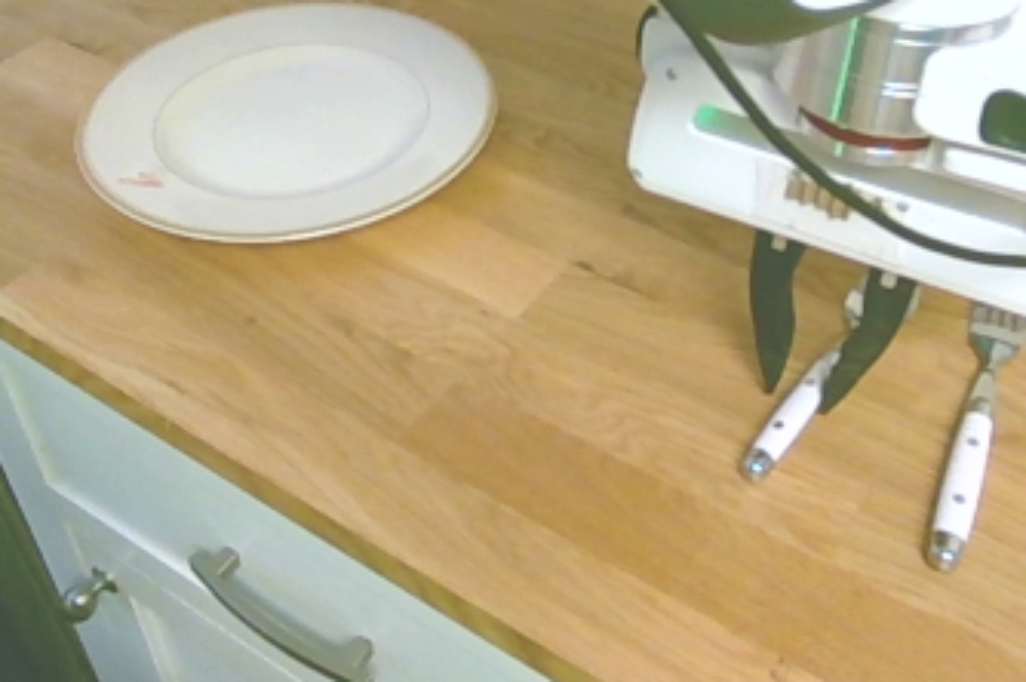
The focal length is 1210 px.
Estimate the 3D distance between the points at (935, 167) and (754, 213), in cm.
8.2
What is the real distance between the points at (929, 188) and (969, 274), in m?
0.039
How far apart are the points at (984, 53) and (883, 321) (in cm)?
14.2
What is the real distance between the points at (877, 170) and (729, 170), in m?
0.063
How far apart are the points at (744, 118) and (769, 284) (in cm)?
8.6
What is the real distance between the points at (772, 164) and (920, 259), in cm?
7.0
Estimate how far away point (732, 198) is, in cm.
51.9
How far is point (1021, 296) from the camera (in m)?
0.472
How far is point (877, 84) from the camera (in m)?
0.430
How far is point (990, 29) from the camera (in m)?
0.420
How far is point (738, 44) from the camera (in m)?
0.371
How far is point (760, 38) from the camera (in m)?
0.365
